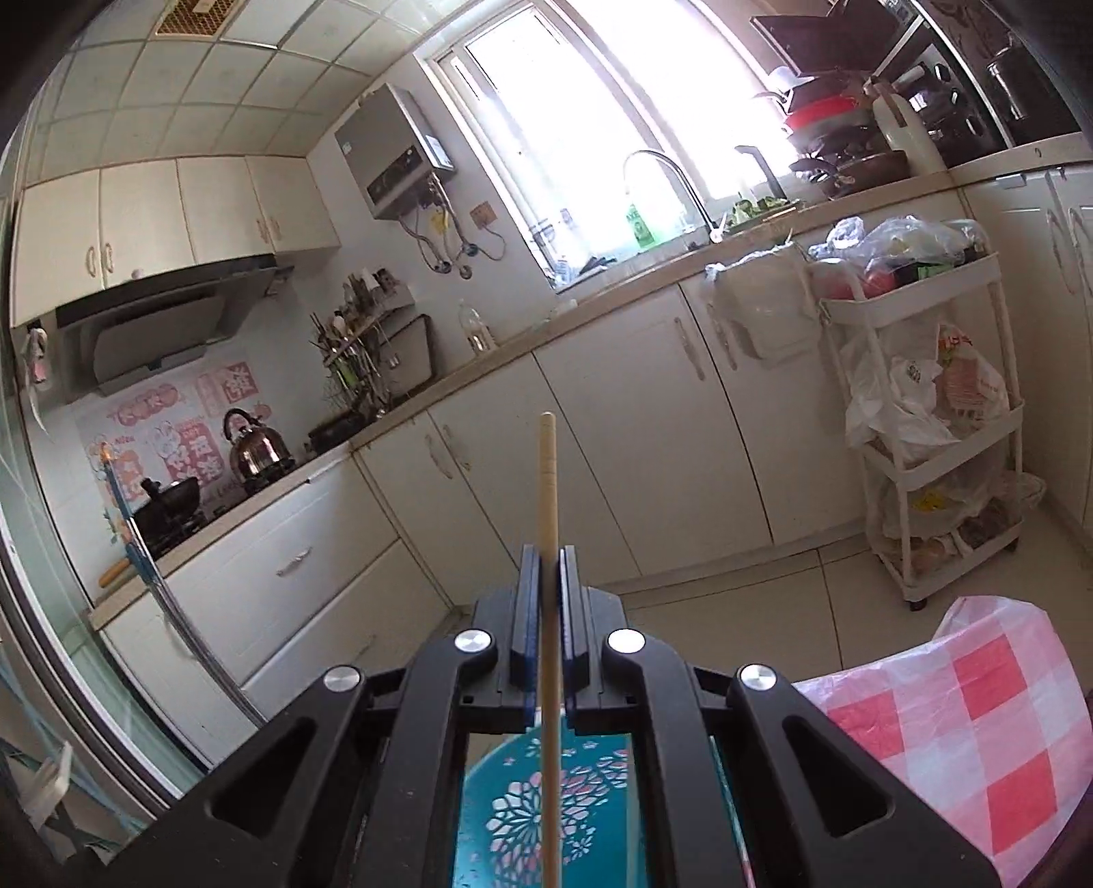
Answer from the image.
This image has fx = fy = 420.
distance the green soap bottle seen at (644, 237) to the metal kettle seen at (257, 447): 1527 mm
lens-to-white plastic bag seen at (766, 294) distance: 605 mm
